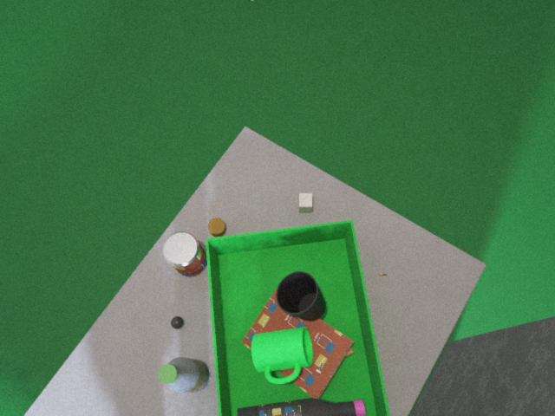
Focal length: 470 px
> Out of pixel [206, 194] and the can at [185, 254], which is closer in?
The can at [185, 254]
> Find the real distance, not the image one, between the cylinder at [217, 227] and the cup at [301, 296].
24.9 centimeters
> What's nearer the camera in this picture, the cylinder at [217, 227] or the bottle at [184, 374]?
The bottle
> In the actual world, the bottle at [184, 374] is how far from the can at [185, 254]?
24.1 centimeters
> Which of pixel [132, 43] and the cup at [301, 296] is at the greater distance from the camera?
Pixel [132, 43]
